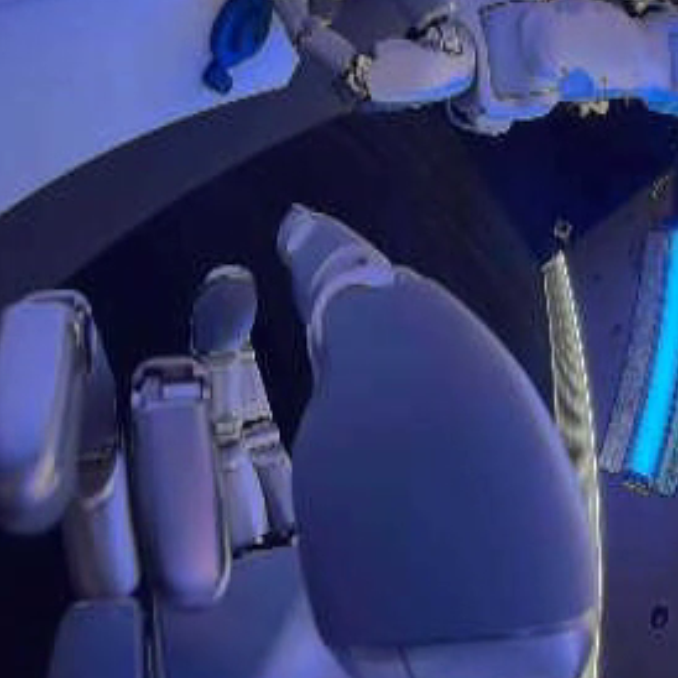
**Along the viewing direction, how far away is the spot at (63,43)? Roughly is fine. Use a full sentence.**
Relative to the camera, the spot at (63,43) sits at a depth of 0.11 m.

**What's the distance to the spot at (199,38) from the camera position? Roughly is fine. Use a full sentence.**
The distance between the lens and the spot at (199,38) is 0.20 m.

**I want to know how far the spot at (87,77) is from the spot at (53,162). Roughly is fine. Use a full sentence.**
The actual distance between the spot at (87,77) and the spot at (53,162) is close to 0.05 m.

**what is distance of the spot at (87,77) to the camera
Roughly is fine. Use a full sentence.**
The distance between the lens and the spot at (87,77) is 0.14 m.

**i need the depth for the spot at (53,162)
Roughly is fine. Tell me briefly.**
The spot at (53,162) is at a depth of 0.15 m.

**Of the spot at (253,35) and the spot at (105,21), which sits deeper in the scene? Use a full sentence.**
Ranking the spot at (253,35) and the spot at (105,21) by depth, the farther comes out as the spot at (253,35).

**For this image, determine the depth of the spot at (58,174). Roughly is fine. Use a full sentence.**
The distance between the lens and the spot at (58,174) is 0.17 m.

